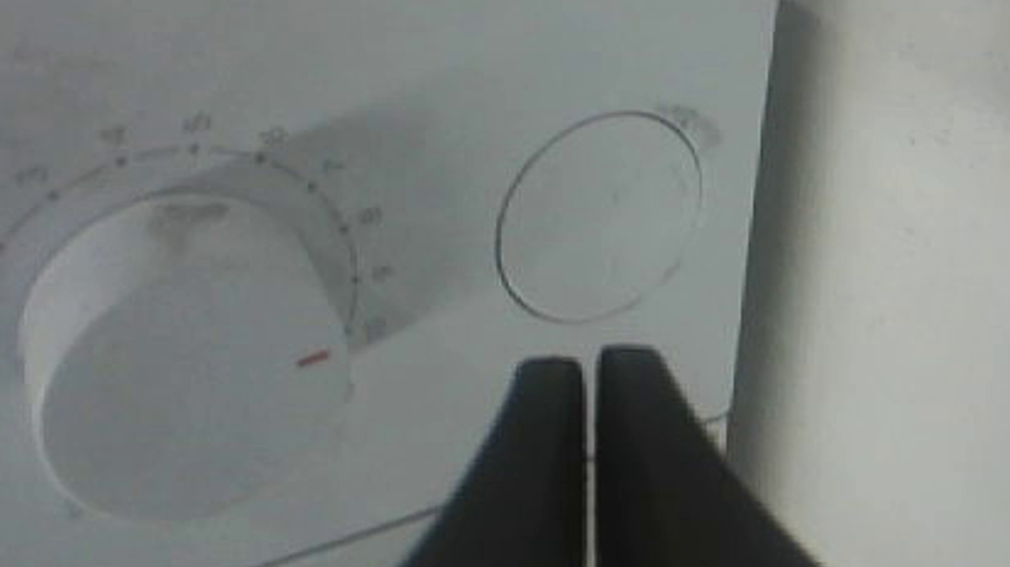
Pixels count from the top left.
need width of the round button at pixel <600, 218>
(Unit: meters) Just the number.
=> 0.03
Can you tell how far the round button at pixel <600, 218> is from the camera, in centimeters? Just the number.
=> 18
